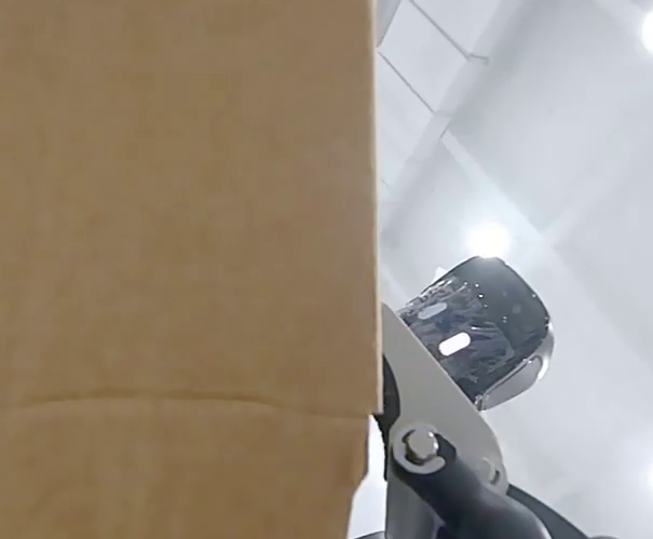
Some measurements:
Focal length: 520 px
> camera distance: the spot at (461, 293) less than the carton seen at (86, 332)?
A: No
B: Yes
A
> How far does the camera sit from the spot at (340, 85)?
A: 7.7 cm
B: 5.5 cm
A
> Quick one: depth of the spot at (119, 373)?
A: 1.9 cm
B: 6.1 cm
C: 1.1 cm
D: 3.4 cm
B
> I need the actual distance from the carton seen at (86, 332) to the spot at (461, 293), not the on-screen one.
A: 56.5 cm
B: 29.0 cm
A
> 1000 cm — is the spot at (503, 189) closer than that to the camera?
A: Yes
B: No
A
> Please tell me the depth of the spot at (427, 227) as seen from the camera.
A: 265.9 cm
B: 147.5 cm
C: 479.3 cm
C
